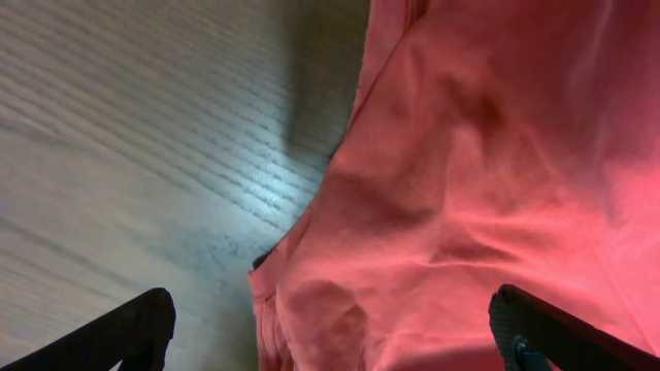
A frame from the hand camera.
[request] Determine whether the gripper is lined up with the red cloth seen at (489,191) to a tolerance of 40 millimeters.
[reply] no
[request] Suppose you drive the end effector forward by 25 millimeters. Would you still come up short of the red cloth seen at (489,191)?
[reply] yes
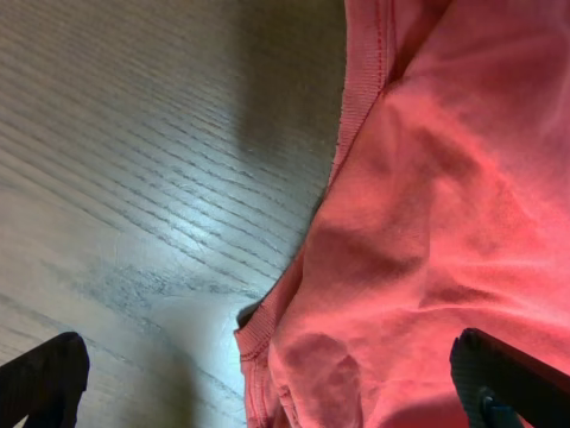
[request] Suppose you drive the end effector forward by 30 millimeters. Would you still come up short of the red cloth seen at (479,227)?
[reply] yes
